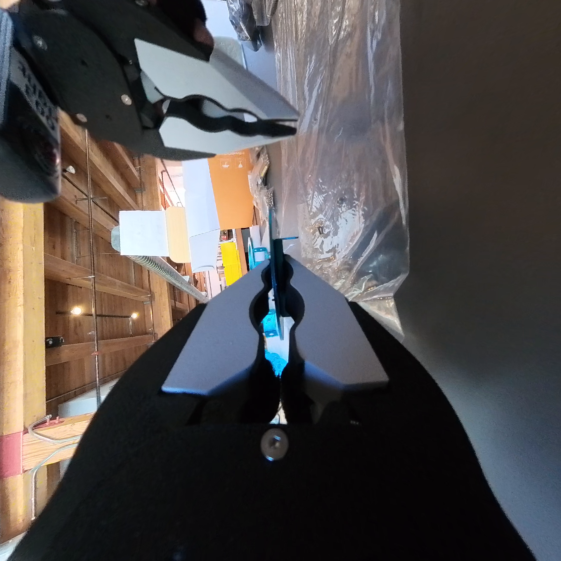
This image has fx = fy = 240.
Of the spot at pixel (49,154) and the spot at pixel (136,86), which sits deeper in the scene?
the spot at pixel (136,86)
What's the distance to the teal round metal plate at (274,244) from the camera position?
The depth is 11.3 cm.
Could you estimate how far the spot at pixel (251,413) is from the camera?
I'd estimate 8.2 cm.
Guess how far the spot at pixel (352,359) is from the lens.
About 7.3 cm.
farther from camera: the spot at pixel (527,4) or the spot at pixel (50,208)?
The spot at pixel (50,208) sits farther back.
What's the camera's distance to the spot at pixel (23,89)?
It's about 12.4 cm away.
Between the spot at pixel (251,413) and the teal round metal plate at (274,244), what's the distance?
I get 7.1 cm.
